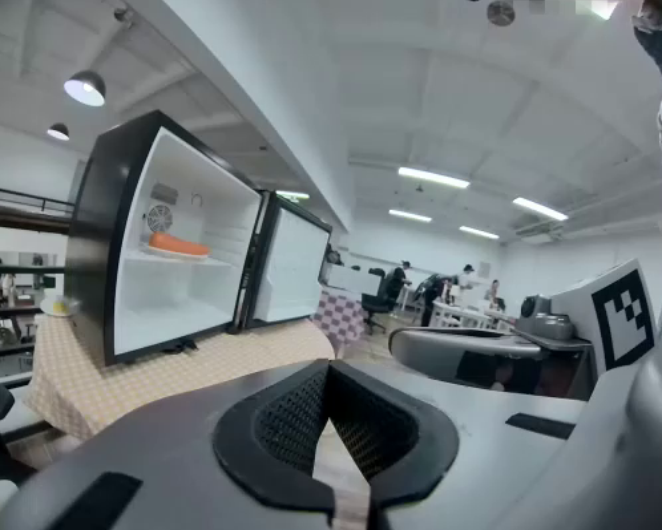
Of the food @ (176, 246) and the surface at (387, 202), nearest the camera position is the food @ (176, 246).
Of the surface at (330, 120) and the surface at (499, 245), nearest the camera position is the surface at (330, 120).
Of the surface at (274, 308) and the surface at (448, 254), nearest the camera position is the surface at (274, 308).
